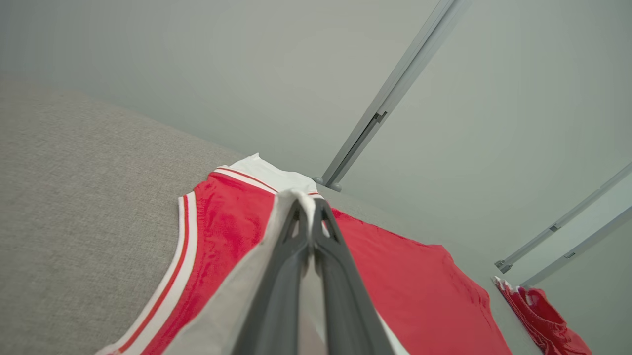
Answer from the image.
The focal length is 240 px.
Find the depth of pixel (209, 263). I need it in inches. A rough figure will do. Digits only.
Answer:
8
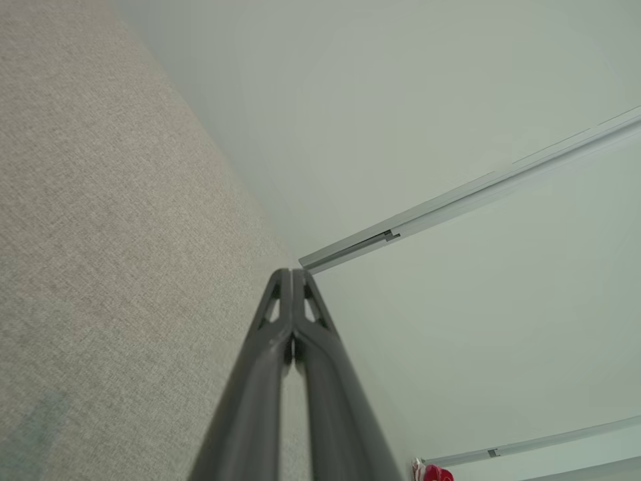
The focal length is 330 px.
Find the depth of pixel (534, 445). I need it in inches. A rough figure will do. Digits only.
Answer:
45
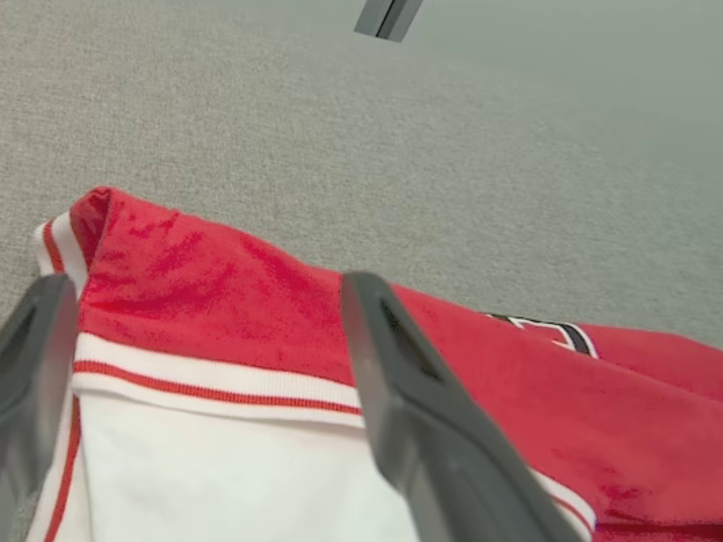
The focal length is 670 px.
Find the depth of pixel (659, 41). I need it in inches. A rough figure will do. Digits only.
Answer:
33
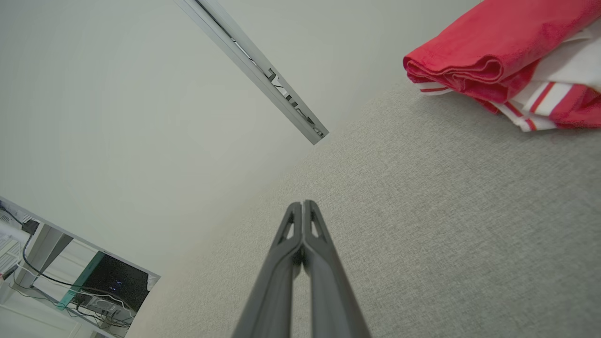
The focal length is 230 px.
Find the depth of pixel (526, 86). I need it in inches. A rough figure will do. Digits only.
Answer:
6
